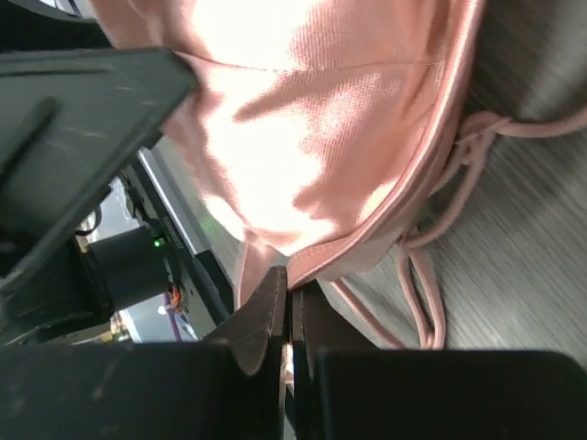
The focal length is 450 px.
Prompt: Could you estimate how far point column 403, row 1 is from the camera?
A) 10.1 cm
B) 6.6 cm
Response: A)

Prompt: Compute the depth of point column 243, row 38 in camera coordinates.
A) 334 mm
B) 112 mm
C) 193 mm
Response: B)

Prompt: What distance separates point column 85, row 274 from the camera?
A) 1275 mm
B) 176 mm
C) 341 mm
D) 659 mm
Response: C)

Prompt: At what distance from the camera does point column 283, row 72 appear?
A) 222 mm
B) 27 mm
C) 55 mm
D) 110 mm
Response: D)

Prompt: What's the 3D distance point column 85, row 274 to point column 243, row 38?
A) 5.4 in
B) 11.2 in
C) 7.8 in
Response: B)

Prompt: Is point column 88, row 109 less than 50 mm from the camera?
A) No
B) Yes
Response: A)

